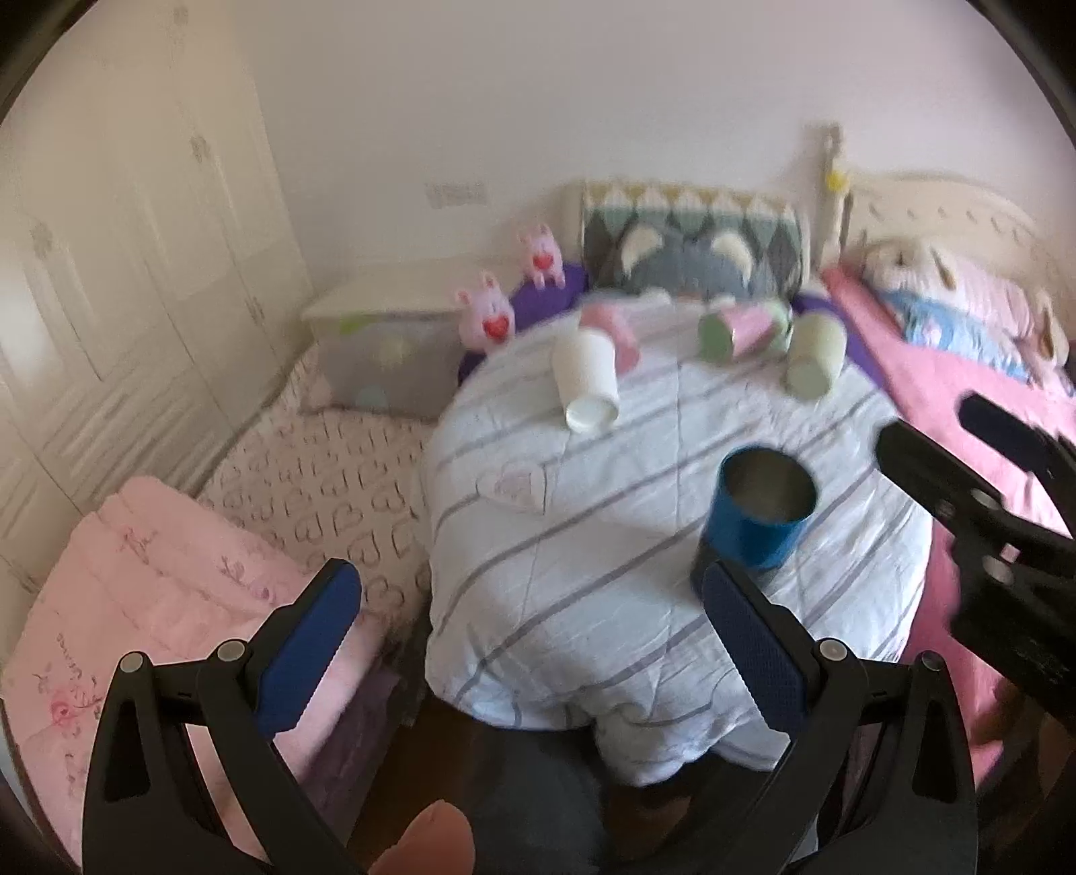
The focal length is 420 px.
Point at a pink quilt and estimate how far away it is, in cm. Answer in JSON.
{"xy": [196, 575], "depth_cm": 55.0}
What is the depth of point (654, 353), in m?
0.501
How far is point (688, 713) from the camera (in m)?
0.232
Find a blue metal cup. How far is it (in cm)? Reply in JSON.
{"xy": [764, 503], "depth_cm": 23.7}
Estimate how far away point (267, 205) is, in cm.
142.1
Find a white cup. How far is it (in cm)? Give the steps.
Position in the image: (584, 353)
Opposite edges: (581, 328), (589, 432)
Apparent size = √((589 − 581)² + (432 − 328)²) = 104 px
Actual size ≈ 10.8 cm
Distance from the camera = focal length × actual size ÷ apparent size = 420 × 10.8 ÷ 104 = 43.6 cm
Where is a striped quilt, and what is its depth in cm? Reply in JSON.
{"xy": [565, 615], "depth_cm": 27.9}
